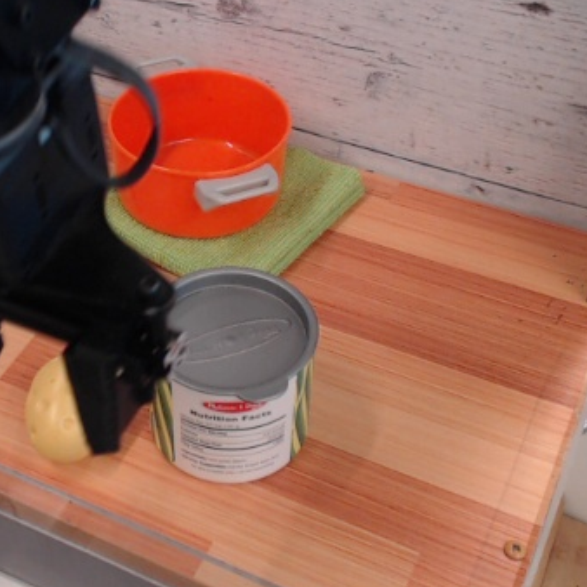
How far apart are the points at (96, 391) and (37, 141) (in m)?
0.07
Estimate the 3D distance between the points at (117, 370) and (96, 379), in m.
0.007
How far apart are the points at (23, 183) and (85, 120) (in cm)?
2.8
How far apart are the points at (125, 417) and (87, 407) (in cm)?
1.1
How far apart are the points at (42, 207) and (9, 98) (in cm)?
3.4
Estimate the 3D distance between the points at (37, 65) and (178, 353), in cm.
8.3
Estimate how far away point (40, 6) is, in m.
0.22
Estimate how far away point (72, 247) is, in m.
0.27
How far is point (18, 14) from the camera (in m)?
0.22
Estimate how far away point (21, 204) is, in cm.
25.3
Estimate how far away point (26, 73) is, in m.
0.23
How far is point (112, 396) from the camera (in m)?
0.27
